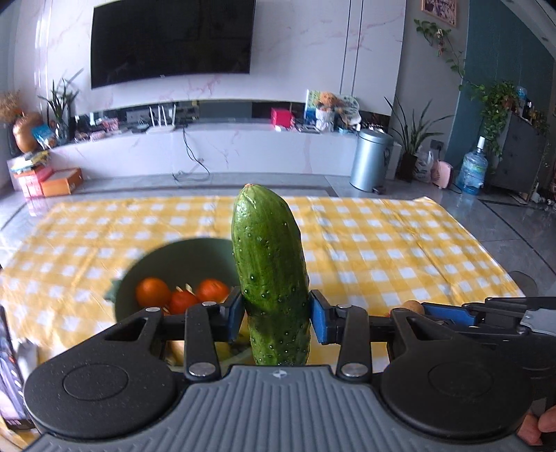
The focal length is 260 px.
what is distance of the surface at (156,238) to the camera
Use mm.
Roughly 467 millimeters from the viewpoint.
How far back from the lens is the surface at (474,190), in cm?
It's 203.2 centimeters away.
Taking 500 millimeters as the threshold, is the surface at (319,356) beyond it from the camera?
nope
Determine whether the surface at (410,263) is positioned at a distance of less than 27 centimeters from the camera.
nope
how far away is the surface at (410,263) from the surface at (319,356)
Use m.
Roughly 0.281 meters.
